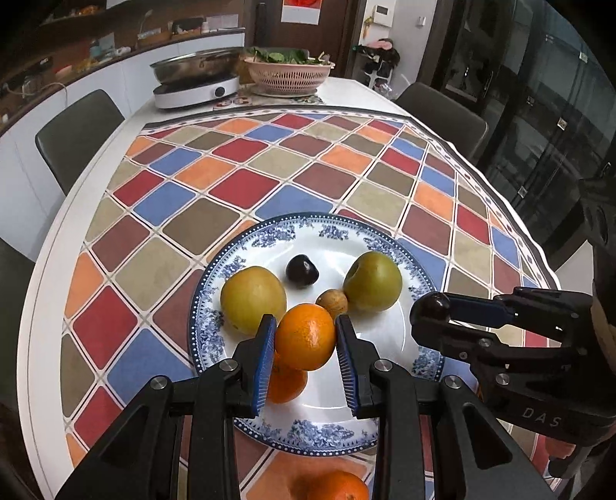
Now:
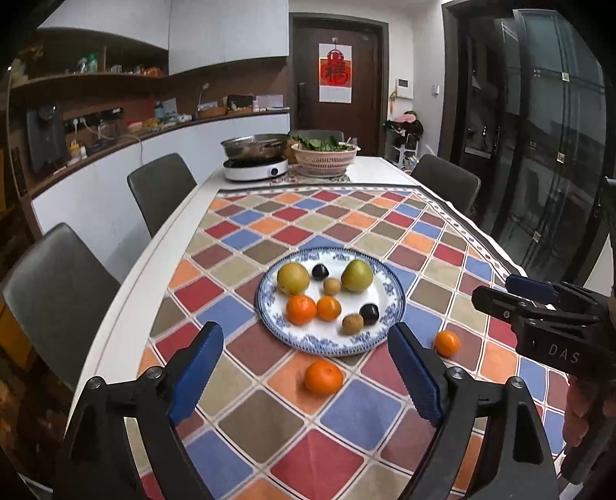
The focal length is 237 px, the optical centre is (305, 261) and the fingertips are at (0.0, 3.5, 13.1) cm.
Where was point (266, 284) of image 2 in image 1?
[204, 307]
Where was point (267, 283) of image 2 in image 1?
[205, 305]
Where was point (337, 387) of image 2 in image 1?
out of view
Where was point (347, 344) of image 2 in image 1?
[370, 430]
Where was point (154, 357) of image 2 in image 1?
[79, 447]
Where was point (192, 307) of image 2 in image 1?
[99, 359]
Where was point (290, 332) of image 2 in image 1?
[266, 421]
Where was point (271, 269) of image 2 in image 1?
[212, 268]
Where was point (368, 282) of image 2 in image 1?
[395, 297]
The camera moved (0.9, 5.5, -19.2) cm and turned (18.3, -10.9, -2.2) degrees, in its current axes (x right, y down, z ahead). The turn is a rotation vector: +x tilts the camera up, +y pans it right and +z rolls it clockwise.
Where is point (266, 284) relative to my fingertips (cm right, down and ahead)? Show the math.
In image 1: (204, 307)
Lens distortion: small
With the camera's turn undone = (204, 307) rotated by (-18.3, 10.9, 2.2) degrees = (242, 384)
Shift in y = 384 - 284 = 100 px
Pixels from centre = 384 - 261 = 123 px
Depth = (focal length * move down - pixels from centre * move ahead) / shift = (237 * 5.5 - 123 * (-19.2)) / 100 = (1303.5 - (-2361.6)) / 100 = 3665.1 / 100 = 36.7 cm
Right of the camera = (x - centre x) * depth / focal length = (266 - 305) * 36.7 / 237 = -6.0 cm
Down from the camera = (y - centre y) * depth / focal length = (284 - 261) * 36.7 / 237 = 3.6 cm
From the fingertips = (right, down, depth) - fingertips = (-6.0, 3.6, 36.7) - (0.0, 3.5, 13.1) = (-6.0, 0.1, 23.6) cm
Is that point where the fingertips would close? no
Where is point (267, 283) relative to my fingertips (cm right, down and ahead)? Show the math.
In image 1: (205, 305)
Lens distortion: small
With the camera's turn undone = (205, 305) rotated by (-18.3, 10.9, 2.2) degrees = (244, 382)
Shift in y = 382 - 283 = 99 px
Pixels from centre = 382 - 261 = 121 px
Depth = (focal length * move down - pixels from centre * move ahead) / shift = (237 * 5.5 - 121 * (-19.2)) / 99 = (1303.5 - (-2323.2)) / 99 = 3626.7 / 99 = 36.6 cm
Right of the camera = (x - centre x) * depth / focal length = (267 - 305) * 36.6 / 237 = -5.9 cm
Down from the camera = (y - centre y) * depth / focal length = (283 - 261) * 36.6 / 237 = 3.4 cm
From the fingertips = (right, down, depth) - fingertips = (-5.9, 3.4, 36.6) - (0.0, 3.5, 13.1) = (-5.9, -0.1, 23.5) cm
Is that point where the fingertips would close? no
